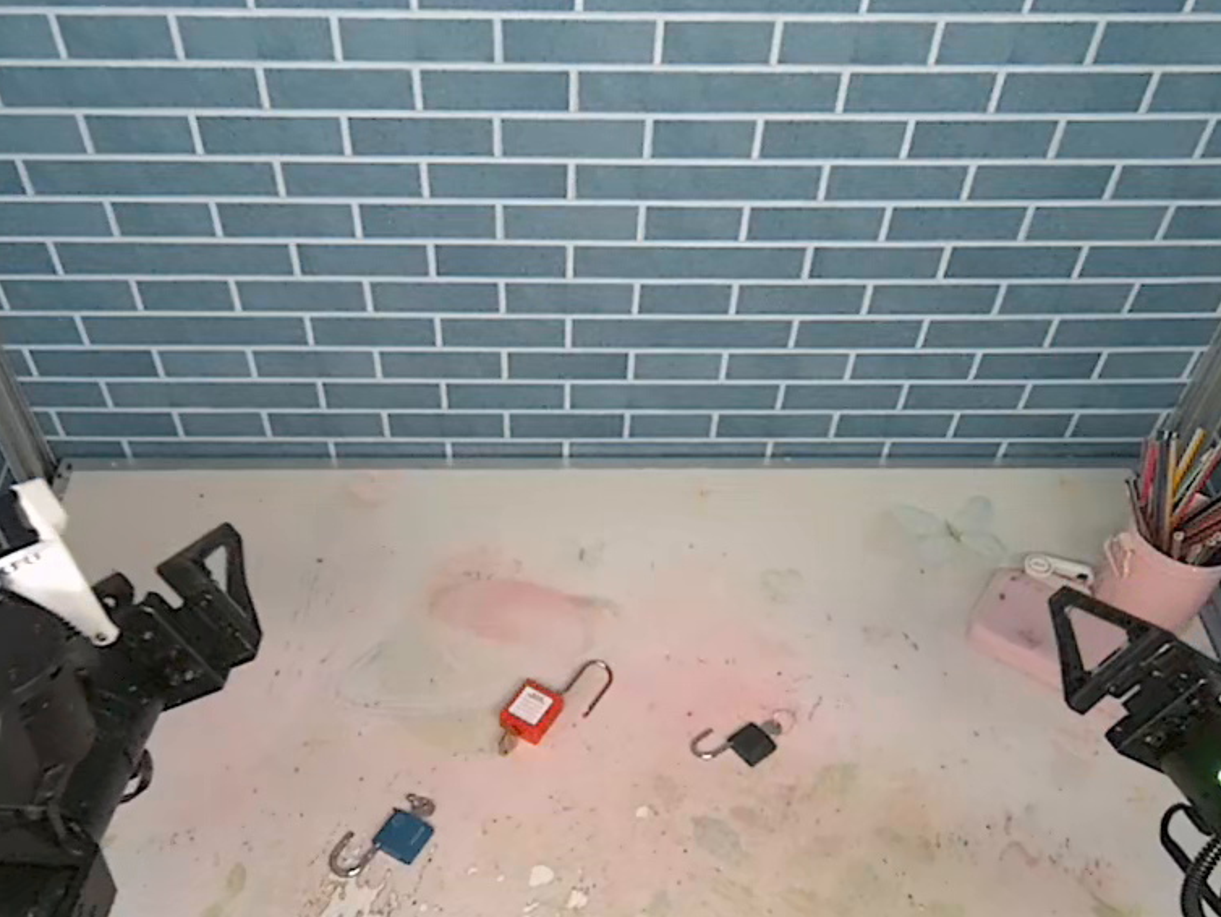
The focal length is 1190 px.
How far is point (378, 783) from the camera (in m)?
1.005
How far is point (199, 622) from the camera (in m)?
0.628
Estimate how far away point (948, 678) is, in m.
1.077
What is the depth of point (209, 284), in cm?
110.4
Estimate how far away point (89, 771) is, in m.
0.529
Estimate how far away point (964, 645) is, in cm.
109.4
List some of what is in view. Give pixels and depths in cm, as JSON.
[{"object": "coloured pencils bunch", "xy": [1187, 493], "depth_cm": 106.0}]
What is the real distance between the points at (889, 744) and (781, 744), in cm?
9.7
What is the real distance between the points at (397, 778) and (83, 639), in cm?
43.7
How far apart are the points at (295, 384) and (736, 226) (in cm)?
45.9
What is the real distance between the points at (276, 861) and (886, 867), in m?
0.488
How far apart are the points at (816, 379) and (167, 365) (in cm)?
64.6
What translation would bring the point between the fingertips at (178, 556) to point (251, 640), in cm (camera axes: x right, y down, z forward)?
6.1, 4.6, -6.9
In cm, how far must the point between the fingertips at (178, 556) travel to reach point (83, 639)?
10.4
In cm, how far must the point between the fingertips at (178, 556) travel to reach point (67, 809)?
20.3
